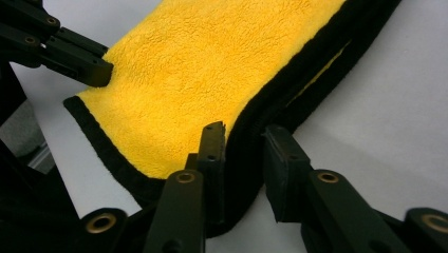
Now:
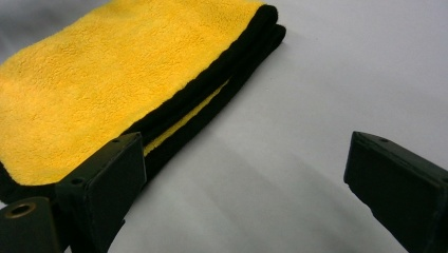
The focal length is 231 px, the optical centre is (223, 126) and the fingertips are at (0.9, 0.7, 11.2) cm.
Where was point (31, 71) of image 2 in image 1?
[125, 69]
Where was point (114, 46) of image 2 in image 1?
[202, 26]
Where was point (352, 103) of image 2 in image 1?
out of view
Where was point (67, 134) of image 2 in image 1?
[179, 129]
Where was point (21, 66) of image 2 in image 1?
[115, 66]
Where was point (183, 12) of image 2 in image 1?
out of view
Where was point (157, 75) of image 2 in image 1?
[265, 52]
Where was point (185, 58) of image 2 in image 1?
[292, 28]
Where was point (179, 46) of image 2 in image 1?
[281, 17]
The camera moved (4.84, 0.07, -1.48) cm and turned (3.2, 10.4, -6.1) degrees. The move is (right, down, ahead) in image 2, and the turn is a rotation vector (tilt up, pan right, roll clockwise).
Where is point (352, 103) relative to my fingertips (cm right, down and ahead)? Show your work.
In image 1: out of view, so can't triangulate
Depth ~ 14.1 cm
Right of the camera = (x - centre x) * depth / focal length = (352 - 223) * 14.1 / 231 = 7.9 cm
Down from the camera = (y - centre y) * depth / focal length = (103 - 126) * 14.1 / 231 = -1.4 cm
From the fingertips = (right, down, depth) - fingertips = (7.9, -1.4, 14.1) - (0.9, 0.7, 11.2) = (7.0, -2.1, 2.9) cm
If I closed now, would that point be between the fingertips? no
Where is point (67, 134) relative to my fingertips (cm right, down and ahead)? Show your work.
In image 1: (179, 129)
Lens distortion: small
With the camera's turn undone = (179, 129) rotated by (-3.2, -10.4, 6.1) degrees = (133, 135)
Parallax in x = 133 - 67 = 66 px
Pixels from centre = 133 - 223 = -90 px
Depth = (focal length * move right - pixels from centre * move ahead) / parallax = (231 * 4.84 - (-90) * (-1.48)) / 66 = (1118.04 - 133.2) / 66 = 984.84 / 66 = 14.9 cm
Right of the camera ~ -10.2 cm
Down from the camera ~ 0.5 cm
From the fingertips = (right, down, depth) - fingertips = (-10.2, 0.5, 14.9) - (0.9, 0.7, 11.2) = (-11.1, -0.2, 3.7) cm
If I closed now, would that point be between the fingertips? no
